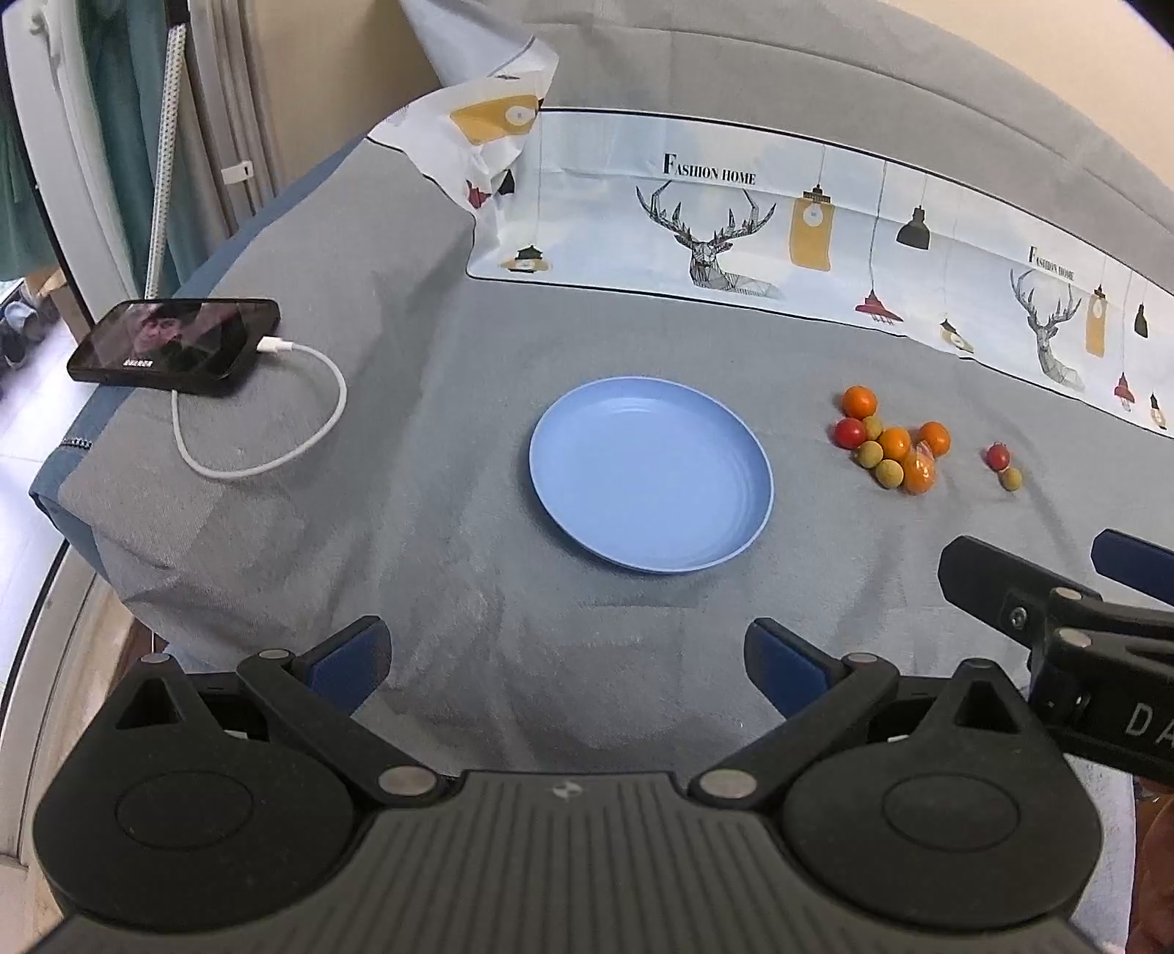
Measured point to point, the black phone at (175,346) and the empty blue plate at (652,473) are 36.8 cm apart.
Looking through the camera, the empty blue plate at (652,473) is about 44.6 cm away.
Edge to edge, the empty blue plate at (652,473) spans 19.9 cm.
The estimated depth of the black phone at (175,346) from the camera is 26.3 cm.
